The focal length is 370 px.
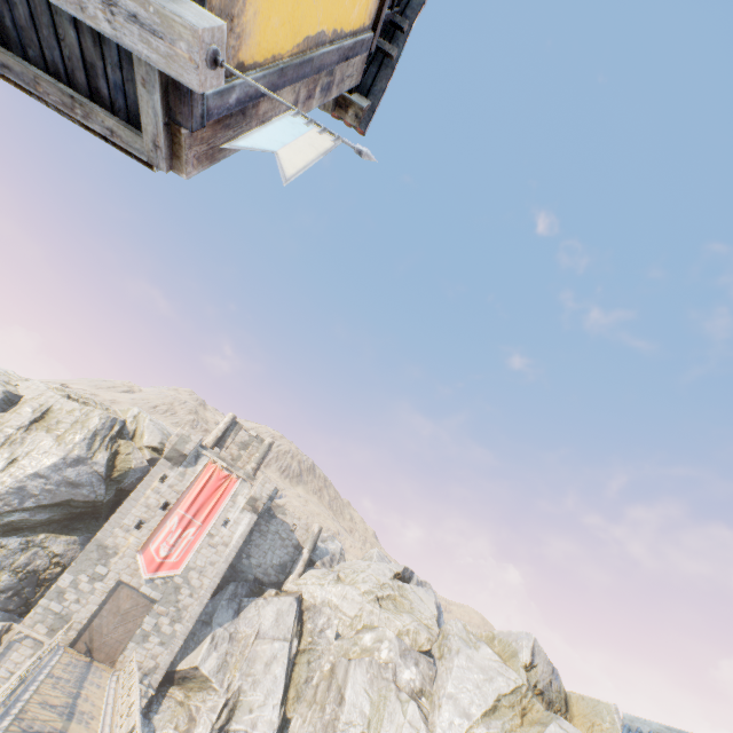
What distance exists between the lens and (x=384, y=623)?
96.4 feet

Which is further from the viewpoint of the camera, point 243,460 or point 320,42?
point 243,460

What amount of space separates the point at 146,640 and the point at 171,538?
20.1ft

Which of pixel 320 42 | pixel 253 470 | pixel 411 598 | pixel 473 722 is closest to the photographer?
pixel 320 42

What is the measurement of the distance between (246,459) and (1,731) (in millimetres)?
26513

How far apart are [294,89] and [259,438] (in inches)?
1523

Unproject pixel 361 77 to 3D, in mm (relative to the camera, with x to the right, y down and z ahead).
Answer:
(-60, -3369, 4270)

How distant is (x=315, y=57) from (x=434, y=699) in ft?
103

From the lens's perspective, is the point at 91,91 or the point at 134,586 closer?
the point at 91,91

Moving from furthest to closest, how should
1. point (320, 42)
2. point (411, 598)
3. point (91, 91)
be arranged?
point (411, 598) → point (320, 42) → point (91, 91)

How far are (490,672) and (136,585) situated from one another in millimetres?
24534

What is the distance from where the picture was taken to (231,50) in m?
2.21

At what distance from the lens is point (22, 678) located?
14367 mm

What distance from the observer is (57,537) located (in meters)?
25.1

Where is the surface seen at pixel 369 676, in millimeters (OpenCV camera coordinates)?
(191, 20697, 24484)

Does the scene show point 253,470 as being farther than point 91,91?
Yes

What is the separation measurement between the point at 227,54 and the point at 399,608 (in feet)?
122

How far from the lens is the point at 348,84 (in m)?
4.05

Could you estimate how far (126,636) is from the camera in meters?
24.0

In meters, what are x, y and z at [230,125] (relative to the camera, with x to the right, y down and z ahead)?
(-0.96, -1.70, 2.59)

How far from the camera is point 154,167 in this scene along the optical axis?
251 centimetres

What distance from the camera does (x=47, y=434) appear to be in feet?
88.9

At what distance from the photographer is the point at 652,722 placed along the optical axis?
19.6 feet
